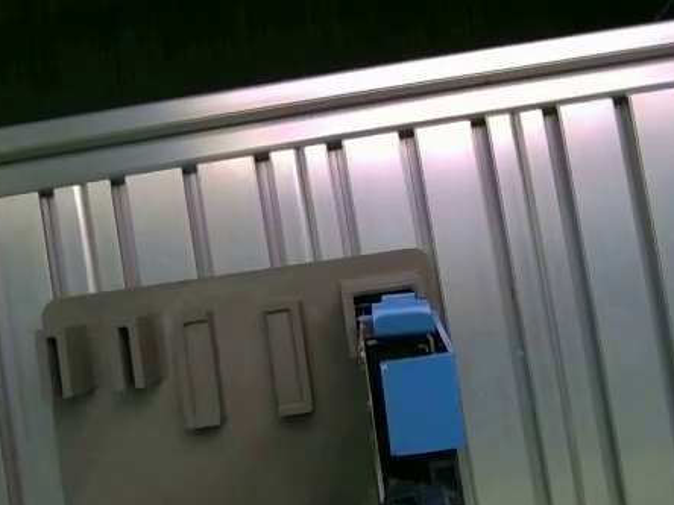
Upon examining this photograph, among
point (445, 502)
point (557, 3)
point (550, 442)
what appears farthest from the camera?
point (557, 3)

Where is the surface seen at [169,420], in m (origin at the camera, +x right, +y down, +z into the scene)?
(-0.087, 0.088, 0.320)

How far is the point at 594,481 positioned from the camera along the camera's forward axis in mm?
314

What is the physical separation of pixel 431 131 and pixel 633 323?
15.2 centimetres

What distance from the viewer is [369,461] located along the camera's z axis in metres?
0.314

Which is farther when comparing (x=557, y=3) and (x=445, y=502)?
(x=557, y=3)

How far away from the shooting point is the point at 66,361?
0.300m

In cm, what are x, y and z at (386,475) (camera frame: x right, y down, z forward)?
(1.4, 6.1, 16.4)

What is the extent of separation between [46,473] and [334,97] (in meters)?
0.253

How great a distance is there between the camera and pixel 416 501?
0.508ft

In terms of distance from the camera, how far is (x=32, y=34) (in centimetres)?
118.1

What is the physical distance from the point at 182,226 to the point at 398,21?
0.934 meters

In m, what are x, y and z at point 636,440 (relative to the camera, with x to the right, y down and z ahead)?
(0.162, 0.102, 0.313)

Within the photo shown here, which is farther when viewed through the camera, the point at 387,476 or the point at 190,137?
the point at 190,137

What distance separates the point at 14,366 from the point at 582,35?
0.356 meters

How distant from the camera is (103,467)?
1.058ft

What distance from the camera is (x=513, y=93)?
1.053 feet

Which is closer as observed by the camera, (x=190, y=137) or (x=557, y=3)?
(x=190, y=137)

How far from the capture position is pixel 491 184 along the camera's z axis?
12.73 inches

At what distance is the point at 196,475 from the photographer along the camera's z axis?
12.54 inches

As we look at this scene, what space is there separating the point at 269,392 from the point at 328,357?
0.036 metres

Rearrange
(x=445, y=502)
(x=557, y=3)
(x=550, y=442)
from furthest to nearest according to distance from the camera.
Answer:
1. (x=557, y=3)
2. (x=550, y=442)
3. (x=445, y=502)

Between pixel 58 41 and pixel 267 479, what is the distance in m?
1.122
